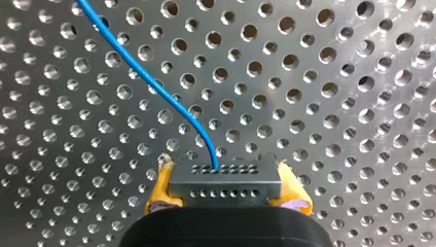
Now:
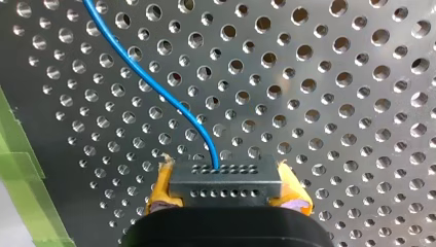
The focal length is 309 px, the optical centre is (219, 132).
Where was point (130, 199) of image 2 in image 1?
[57, 218]
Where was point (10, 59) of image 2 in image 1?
out of view
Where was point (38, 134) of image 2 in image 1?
out of view
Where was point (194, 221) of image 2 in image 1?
on the gripper
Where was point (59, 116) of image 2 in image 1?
out of view
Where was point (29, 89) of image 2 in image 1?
out of view
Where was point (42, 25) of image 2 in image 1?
out of view
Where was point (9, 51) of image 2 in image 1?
out of view
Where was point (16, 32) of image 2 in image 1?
out of view
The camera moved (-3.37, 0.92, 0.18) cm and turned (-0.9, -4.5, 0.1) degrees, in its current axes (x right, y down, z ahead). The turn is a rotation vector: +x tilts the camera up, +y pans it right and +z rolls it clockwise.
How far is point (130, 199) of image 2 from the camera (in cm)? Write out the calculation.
Match in image 1: (57, 218)
Lens distortion: small
With the camera's turn undone = (57, 218) rotated by (0.9, 4.5, -0.1) degrees = (88, 210)
Disparity in x = 88 - 130 = -42 px
Pixels from centre = 88 - 219 = -131 px
Depth = (focal length * move right - pixels from centre * move ahead) / disparity = (309 * (-3.37) - (-131) * 0.18) / (-42) = (-1041.33 - (-23.58)) / (-42) = -1017.75 / (-42) = 24.2 cm
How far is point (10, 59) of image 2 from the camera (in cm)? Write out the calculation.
Match in image 1: out of view, so can't triangulate
Depth ~ 20.7 cm
